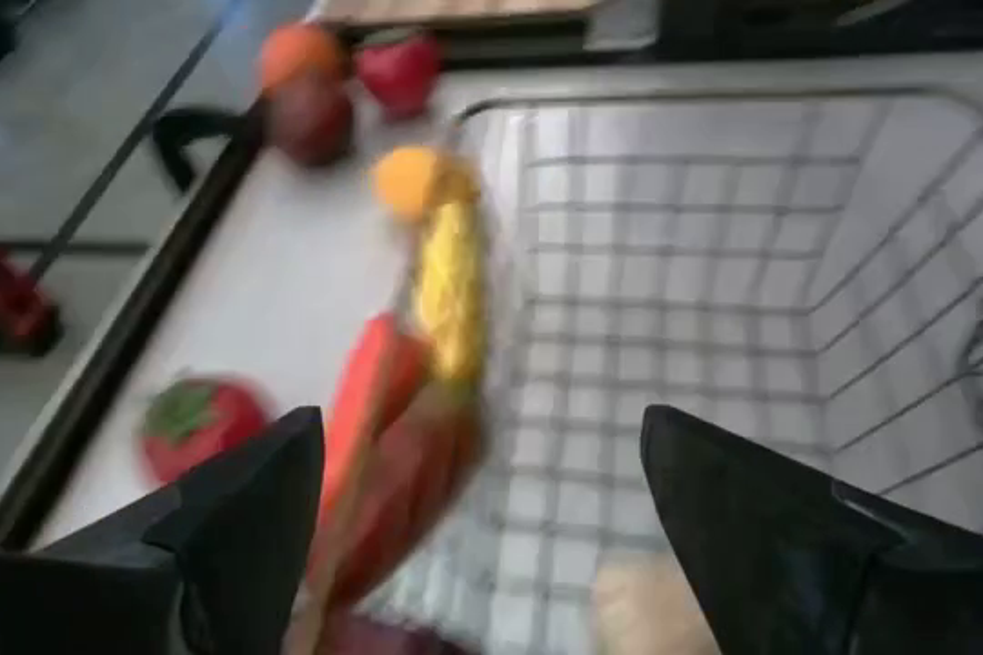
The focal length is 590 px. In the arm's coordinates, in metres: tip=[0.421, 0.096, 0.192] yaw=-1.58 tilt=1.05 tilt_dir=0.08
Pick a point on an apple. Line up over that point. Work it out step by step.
Apple: pixel (395, 60)
Going straight down, the gripper lands: below the image
Offset right in the image ≈ -0.055 m
Offset up in the image ≈ 0.410 m
Image right, in the arm's axes = (cos(yaw), sin(yaw)) = (cos(-1.58), sin(-1.58)) = (-0.009, -1.000)
Image up, in the arm's axes = (-sin(yaw), cos(yaw)) = (1.000, -0.009)
Move = offset right × image right + offset up × image up = -0.055 × (-0.009, -1.000) + 0.410 × (1.000, -0.009) = (0.410, 0.051) m
New position = tip + move = (0.421, 0.096) + (0.410, 0.051) = (0.831, 0.147) m
Length of the move = √(0.410² + 0.051²) = 0.413 m
Lined up before the move (within 0.02 m)? 0.413 ≥ 0.02, so no
